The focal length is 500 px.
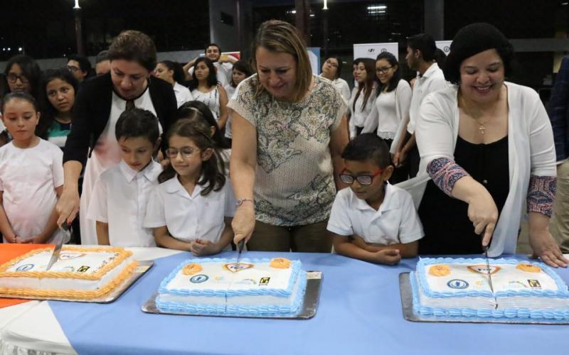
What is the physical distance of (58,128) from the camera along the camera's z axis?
270 centimetres

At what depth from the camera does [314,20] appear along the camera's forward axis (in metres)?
7.35

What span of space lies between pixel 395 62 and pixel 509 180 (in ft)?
10.9

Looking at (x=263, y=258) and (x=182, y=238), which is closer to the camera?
(x=263, y=258)

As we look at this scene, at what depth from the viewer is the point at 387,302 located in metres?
1.26

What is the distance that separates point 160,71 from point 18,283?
3462mm

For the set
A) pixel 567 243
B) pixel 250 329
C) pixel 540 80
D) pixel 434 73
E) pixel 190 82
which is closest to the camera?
pixel 250 329

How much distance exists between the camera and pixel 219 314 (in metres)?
1.21

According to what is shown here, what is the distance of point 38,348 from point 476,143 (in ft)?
4.34

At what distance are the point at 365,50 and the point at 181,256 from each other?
5352 mm

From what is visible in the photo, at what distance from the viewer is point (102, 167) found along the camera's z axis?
6.84 feet

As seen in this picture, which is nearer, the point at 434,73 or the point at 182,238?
the point at 182,238

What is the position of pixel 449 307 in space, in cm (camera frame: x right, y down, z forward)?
(38, 30, 115)

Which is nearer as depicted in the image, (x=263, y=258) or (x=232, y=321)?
(x=232, y=321)

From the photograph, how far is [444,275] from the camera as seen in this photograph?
1.27 metres

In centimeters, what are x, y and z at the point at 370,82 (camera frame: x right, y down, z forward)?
(90, -99, 520)

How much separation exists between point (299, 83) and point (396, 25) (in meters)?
6.32

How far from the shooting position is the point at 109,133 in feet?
6.60

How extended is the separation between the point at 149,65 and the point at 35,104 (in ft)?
2.73

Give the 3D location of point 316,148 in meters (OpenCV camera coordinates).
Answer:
(0.11, -0.10, 1.75)

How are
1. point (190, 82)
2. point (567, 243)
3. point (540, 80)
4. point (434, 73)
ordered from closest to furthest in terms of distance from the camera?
1. point (567, 243)
2. point (434, 73)
3. point (190, 82)
4. point (540, 80)

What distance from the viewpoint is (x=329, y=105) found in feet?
5.79

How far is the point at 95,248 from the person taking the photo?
1637 mm
